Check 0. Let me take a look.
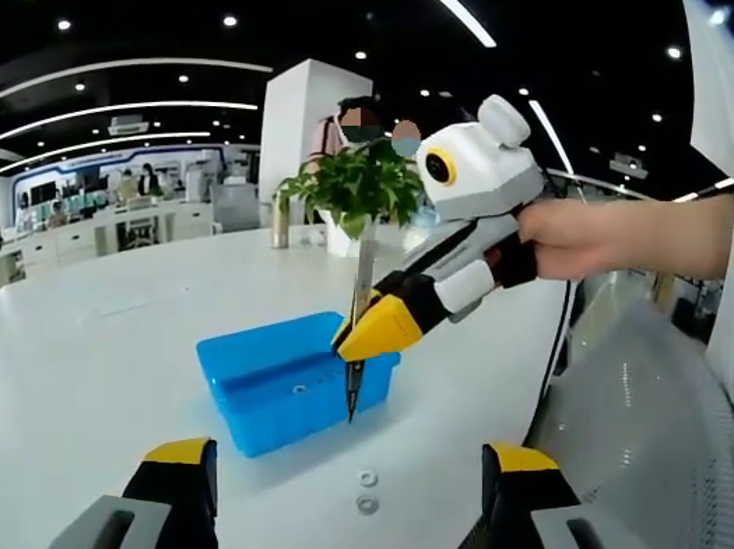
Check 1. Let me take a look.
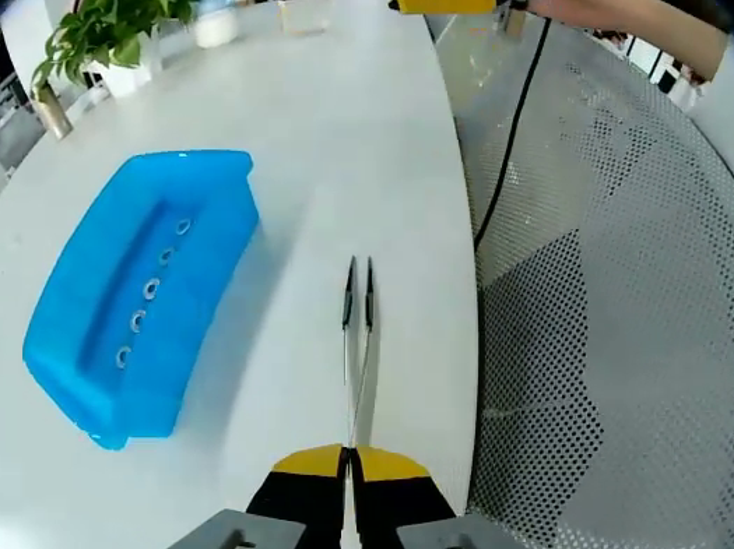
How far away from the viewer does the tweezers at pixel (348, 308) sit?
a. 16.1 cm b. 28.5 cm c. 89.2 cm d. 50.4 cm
a
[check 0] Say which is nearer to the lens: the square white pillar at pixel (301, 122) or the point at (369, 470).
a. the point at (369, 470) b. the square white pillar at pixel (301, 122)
a
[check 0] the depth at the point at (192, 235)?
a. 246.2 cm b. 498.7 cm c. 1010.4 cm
a
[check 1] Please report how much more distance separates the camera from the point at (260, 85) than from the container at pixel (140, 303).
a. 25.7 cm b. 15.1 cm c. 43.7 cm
b
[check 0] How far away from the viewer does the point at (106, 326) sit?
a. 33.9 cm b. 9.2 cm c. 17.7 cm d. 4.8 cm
a
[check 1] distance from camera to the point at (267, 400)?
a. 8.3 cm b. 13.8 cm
b
